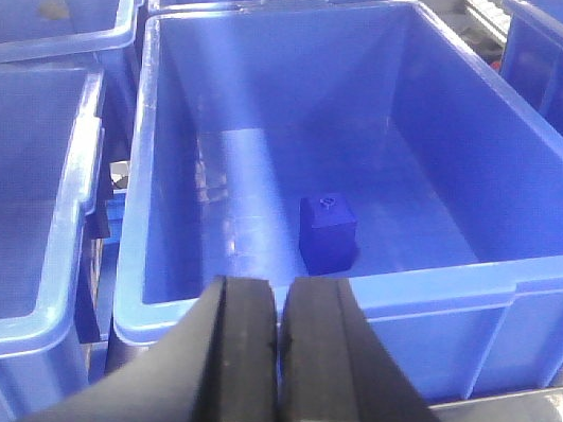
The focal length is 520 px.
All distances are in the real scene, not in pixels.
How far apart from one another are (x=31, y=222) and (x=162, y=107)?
21.9cm

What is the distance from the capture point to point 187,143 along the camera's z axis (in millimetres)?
699

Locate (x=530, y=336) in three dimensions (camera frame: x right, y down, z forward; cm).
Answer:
(17.8, 9.0, 38.8)

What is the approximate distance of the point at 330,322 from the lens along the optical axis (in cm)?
10.2

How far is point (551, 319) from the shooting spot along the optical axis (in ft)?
1.237

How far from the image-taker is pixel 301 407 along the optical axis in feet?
0.254

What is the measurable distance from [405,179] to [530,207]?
214 millimetres

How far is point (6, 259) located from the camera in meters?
0.555

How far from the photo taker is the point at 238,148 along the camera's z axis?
2.345ft

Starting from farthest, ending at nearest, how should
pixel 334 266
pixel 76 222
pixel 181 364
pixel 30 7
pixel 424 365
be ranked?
pixel 30 7
pixel 334 266
pixel 424 365
pixel 76 222
pixel 181 364

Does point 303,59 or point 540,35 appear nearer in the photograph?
point 540,35

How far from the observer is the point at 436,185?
0.638 metres

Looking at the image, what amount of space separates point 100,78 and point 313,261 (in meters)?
0.284

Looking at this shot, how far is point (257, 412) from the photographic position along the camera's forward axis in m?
0.082

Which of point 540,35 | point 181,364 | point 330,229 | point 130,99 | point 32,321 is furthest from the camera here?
point 540,35

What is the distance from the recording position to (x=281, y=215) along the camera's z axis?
2.007 ft

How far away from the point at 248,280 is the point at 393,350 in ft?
0.891

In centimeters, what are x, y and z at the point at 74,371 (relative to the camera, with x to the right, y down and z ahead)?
(-14.0, 10.8, 35.7)

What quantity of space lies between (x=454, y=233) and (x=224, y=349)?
0.525 m

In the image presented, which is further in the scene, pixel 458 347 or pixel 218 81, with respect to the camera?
pixel 218 81

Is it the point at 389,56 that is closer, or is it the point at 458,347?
the point at 458,347

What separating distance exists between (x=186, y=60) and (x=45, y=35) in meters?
0.300

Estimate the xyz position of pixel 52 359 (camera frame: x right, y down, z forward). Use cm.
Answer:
(-14.0, 9.1, 32.3)
